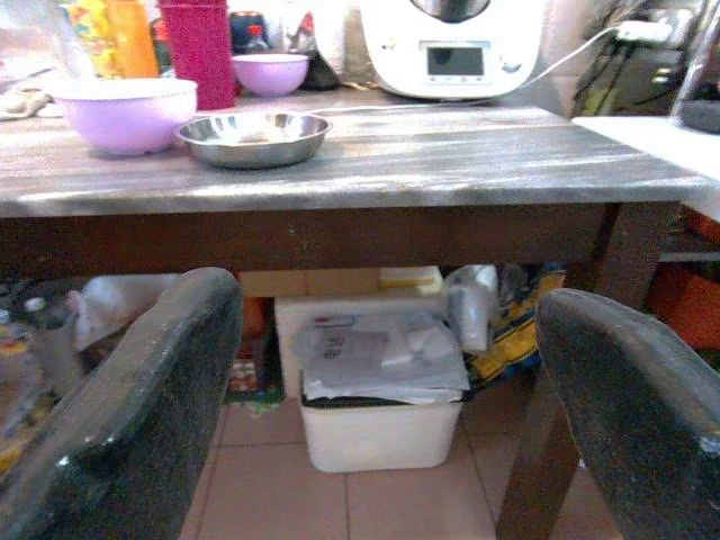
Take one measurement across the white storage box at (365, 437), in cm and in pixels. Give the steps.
True size ~ 28.7 cm
Endpoints: (306, 437), (452, 437)
Size in the image = 452 - 306 = 146 px
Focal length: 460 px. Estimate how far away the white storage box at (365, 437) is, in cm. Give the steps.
Depth = focal length * true size / size in the image = 460 * 28.7 / 146 = 90.4 cm
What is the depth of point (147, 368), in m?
0.063
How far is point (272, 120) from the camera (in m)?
0.521
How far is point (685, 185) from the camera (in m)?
0.419
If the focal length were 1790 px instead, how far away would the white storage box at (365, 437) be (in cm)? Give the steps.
Depth = focal length * true size / size in the image = 1790 * 28.7 / 146 = 351.9 cm
